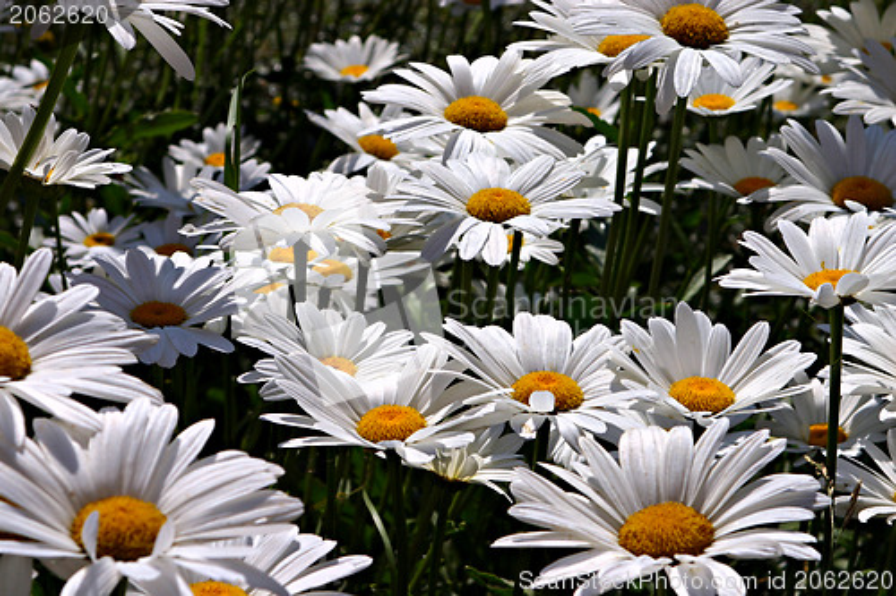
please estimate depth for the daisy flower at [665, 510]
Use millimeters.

394

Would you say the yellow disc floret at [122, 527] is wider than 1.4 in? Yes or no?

no

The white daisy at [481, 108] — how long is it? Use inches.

3.1

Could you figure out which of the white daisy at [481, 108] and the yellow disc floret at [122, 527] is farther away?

white daisy

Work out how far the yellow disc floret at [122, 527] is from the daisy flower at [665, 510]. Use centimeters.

12.9

